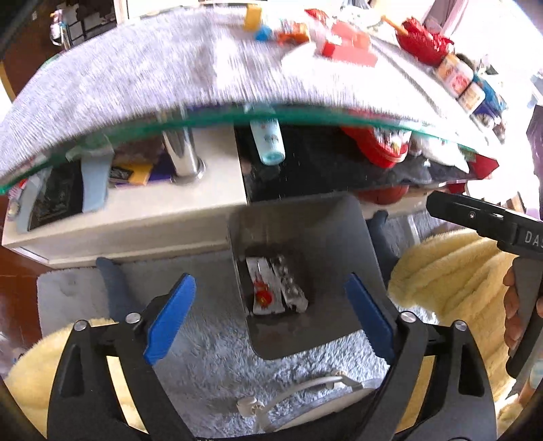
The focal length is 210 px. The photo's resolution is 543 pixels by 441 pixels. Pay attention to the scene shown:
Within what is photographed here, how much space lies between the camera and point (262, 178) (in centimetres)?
30.5

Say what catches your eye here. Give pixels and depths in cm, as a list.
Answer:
- silver pill blister pack (288, 281): 44.1 cm
- red ball ornament (264, 297): 42.0 cm
- white paper scrap (256, 267): 44.0 cm
- bottle (267, 142): 28.8 cm
- grey cloth (135, 74): 12.4 cm
- grey square trash bin (325, 223): 27.9 cm

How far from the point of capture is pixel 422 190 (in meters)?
0.547

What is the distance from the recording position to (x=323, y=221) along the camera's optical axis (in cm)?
28.0

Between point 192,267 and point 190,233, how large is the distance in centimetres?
13.6

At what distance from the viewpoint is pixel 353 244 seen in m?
0.273

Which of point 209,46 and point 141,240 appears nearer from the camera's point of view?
point 209,46

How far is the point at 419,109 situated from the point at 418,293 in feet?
1.125

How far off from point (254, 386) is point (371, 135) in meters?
0.572

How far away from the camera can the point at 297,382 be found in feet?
1.214

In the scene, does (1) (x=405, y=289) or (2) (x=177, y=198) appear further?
(1) (x=405, y=289)

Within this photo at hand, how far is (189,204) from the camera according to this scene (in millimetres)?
261

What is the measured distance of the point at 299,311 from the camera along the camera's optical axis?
42.0 cm

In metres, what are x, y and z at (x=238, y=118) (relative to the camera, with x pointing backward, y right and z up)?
(-0.126, -0.022, 0.066)

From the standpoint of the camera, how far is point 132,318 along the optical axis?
6.4 cm

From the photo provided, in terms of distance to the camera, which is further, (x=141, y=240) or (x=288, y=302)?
(x=288, y=302)

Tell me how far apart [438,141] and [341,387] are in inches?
24.83

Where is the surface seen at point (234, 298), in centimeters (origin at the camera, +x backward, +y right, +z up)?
(-42.8, -8.3, -17.4)
